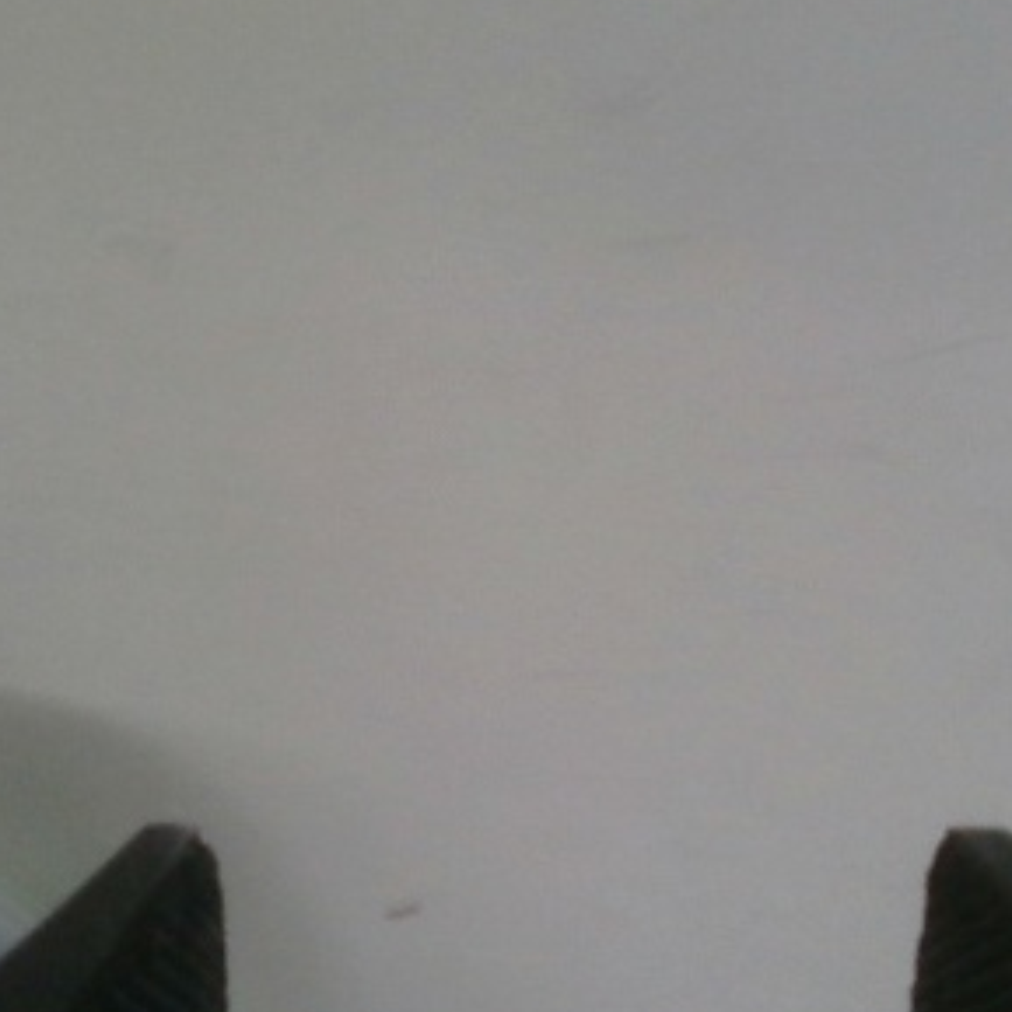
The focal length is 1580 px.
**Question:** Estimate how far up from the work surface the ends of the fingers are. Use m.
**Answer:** 0.21

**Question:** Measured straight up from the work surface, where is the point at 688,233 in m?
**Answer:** 0.00

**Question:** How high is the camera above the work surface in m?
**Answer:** 0.33

